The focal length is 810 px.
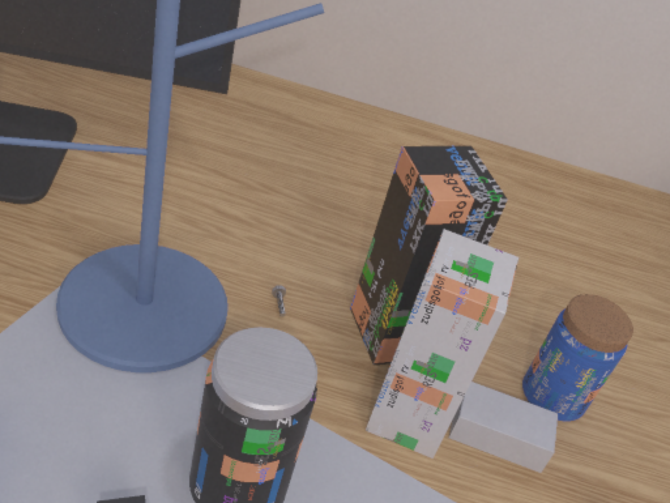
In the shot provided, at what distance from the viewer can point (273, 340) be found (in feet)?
1.888

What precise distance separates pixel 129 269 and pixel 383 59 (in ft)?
1.608

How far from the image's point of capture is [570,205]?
105.5 cm

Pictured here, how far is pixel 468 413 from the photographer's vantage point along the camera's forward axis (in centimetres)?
72.0

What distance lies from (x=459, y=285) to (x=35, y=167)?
20.13 inches

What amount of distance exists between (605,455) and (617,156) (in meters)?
0.491

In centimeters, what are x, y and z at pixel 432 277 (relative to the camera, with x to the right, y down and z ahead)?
(7.3, 1.9, 60.6)

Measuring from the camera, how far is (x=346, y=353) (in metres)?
0.787

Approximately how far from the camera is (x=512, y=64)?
1059mm

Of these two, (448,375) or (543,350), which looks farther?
(543,350)

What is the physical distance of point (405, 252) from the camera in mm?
701

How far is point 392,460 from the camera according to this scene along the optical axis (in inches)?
27.82

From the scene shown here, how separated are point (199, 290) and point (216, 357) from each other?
0.241 m

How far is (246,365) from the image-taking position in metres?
0.554

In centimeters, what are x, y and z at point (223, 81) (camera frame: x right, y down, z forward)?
(-11.5, -17.5, 83.2)
